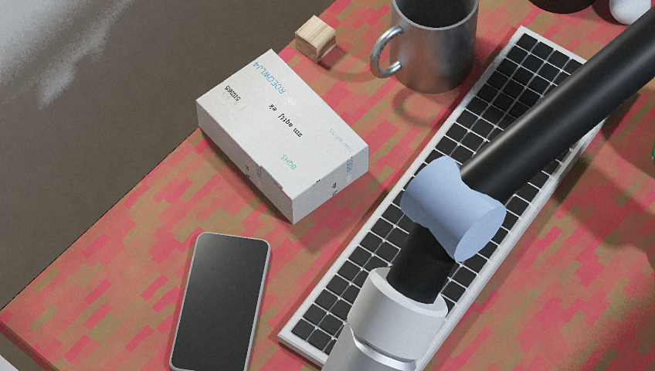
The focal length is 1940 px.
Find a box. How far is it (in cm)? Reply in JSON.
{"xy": [283, 136], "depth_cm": 189.4}
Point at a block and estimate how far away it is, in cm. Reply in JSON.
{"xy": [315, 39], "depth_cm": 197.7}
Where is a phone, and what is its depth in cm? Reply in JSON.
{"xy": [220, 304], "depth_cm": 184.4}
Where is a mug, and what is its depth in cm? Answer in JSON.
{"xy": [429, 47], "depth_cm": 190.7}
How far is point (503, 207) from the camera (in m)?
1.405
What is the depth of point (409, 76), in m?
1.961
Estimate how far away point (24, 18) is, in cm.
222.0
